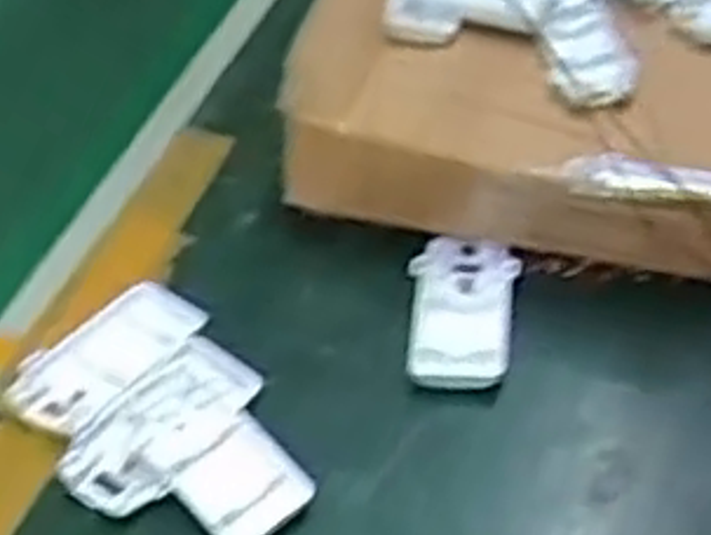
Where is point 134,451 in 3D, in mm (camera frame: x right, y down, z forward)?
(-99, 83, 609)

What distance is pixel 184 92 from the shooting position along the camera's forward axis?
89.2 cm

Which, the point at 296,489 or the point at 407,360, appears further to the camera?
the point at 407,360

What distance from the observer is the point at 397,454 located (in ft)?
2.008

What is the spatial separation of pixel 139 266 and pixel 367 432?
0.575ft

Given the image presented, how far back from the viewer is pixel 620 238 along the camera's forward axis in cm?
65.5

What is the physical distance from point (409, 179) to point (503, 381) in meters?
0.114

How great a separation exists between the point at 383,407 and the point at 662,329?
0.151 meters

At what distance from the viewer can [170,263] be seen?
0.729m

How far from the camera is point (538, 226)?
2.196 ft

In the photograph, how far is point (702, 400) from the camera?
0.639 m

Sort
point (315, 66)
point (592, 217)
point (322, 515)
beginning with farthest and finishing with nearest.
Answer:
1. point (315, 66)
2. point (592, 217)
3. point (322, 515)

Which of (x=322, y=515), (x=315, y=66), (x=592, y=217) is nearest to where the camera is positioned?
(x=322, y=515)

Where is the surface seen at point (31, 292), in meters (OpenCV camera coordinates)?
(-0.204, 0.016, 0.860)

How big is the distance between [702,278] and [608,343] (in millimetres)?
58

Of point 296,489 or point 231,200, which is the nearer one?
point 296,489

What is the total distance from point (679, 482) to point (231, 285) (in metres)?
0.249

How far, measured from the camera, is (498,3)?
85.1 cm

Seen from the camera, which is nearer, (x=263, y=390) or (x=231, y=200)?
(x=263, y=390)

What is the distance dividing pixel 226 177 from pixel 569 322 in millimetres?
215

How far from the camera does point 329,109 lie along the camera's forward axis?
2.364ft

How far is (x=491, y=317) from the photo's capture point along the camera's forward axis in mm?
666

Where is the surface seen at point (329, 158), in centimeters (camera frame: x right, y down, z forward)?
(-1.3, -5.5, 68.0)
